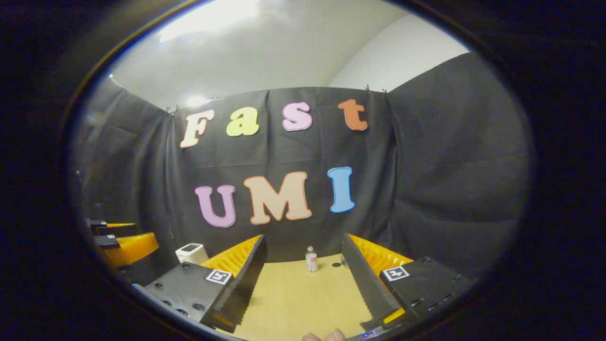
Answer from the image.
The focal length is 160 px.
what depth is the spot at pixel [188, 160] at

It's about 75.4cm away.

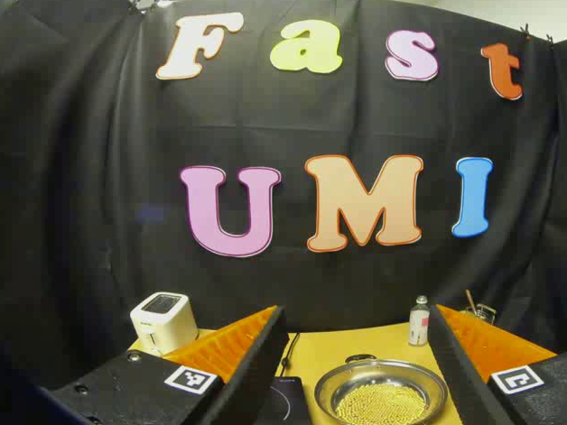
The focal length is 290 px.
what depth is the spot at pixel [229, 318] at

It's about 88.2cm away.

